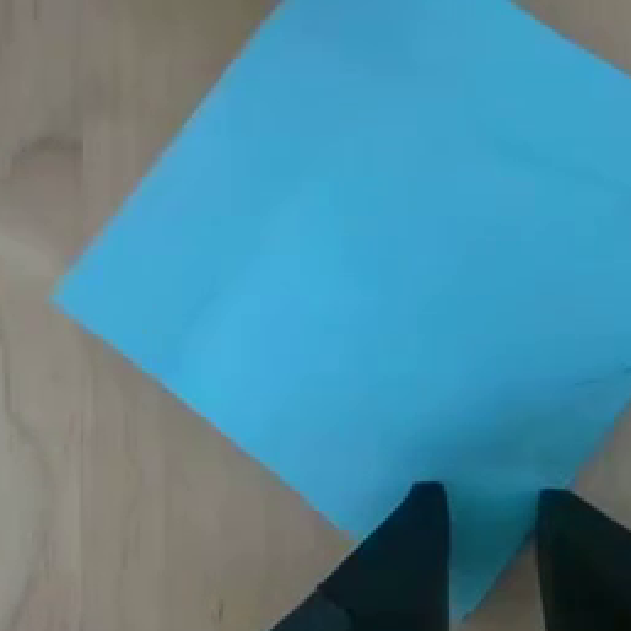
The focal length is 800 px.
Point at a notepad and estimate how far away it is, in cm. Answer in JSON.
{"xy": [425, 239], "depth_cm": 10.5}
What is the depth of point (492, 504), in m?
0.102
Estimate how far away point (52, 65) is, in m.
0.118
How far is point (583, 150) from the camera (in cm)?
10.4
